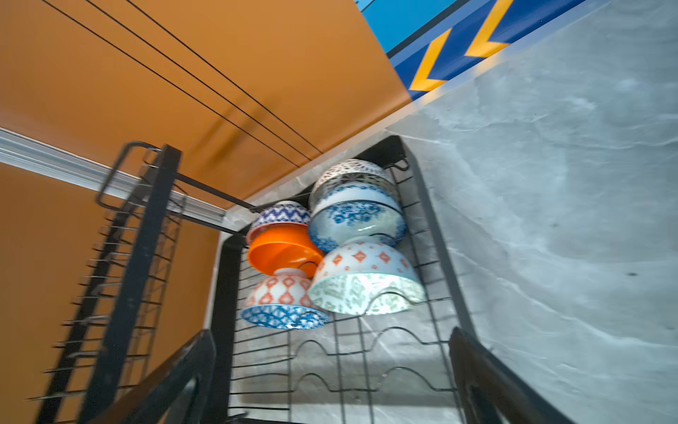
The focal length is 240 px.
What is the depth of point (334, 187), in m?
0.26
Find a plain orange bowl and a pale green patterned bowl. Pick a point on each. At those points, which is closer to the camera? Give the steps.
Plain orange bowl: at (272, 258), depth ≈ 36.4 cm
Pale green patterned bowl: at (363, 270), depth ≈ 21.5 cm
Comparison: 21.5 < 36.4
Answer: pale green patterned bowl
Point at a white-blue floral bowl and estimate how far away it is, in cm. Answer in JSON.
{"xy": [356, 211], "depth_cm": 32.7}
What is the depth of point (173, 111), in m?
0.41
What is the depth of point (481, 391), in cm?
7.8
